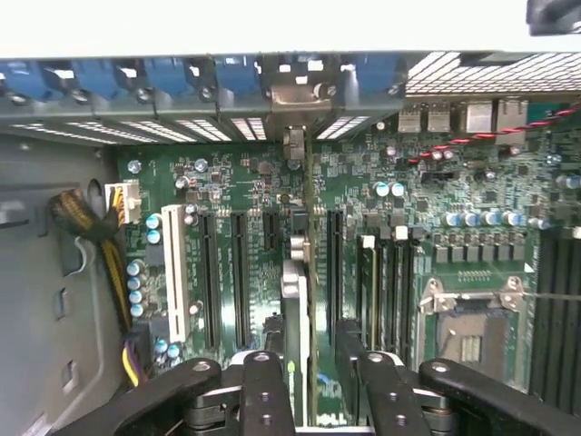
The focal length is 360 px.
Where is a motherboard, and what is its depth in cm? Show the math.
Position in the image: (424, 254)
Endpoints: (129, 293), (537, 258)
Size in the image = √((537 - 129)² + (293 - 258)²) = 409 px
Physical size ≈ 27.1 cm
Distance = focal length · physical size / size in the image = 360 · 27.1 / 409 = 23.9 cm
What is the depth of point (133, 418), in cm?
7.6
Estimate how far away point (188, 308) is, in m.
0.232
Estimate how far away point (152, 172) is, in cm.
22.4
